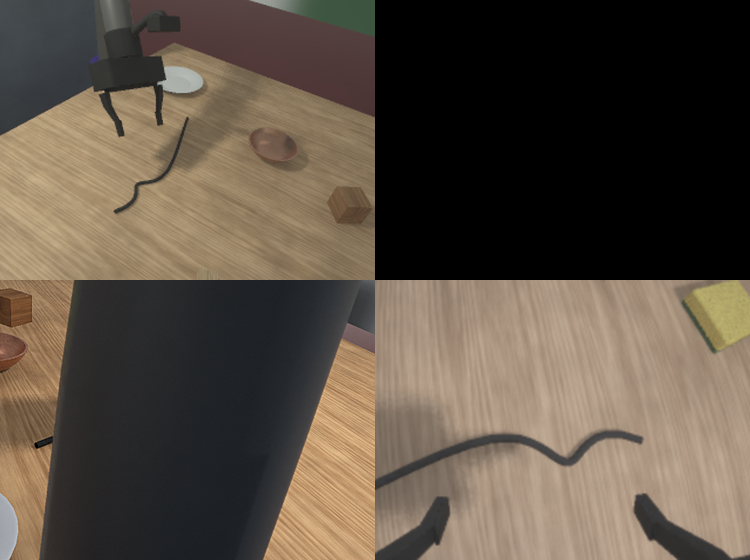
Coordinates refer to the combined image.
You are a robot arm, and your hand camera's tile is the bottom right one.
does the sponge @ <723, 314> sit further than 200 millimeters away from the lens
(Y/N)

Y

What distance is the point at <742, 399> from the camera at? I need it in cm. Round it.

The camera is 36 centimeters from the point at <742, 399>.

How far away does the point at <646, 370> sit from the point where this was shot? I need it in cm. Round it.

Depth: 32 centimeters.

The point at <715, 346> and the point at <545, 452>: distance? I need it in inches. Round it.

Roughly 9 inches in a straight line.

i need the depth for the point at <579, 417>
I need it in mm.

It's about 284 millimeters away.

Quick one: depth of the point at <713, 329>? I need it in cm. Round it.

Somewhere near 35 centimeters.

